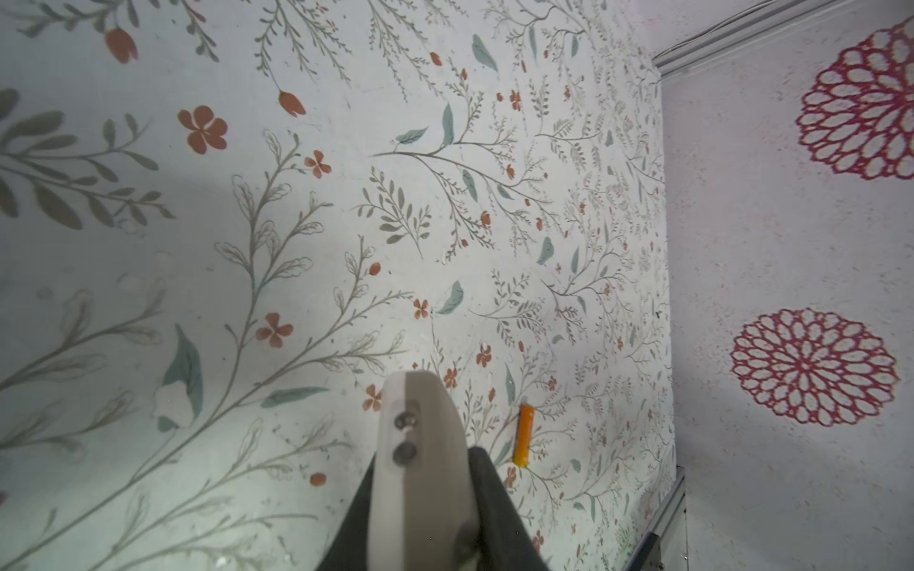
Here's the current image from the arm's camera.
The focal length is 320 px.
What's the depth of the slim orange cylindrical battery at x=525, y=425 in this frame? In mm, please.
Close to 252 millimetres.
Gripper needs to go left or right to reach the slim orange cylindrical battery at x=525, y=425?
Right for the slim orange cylindrical battery at x=525, y=425.
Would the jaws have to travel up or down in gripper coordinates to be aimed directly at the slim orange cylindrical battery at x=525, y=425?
It's down.
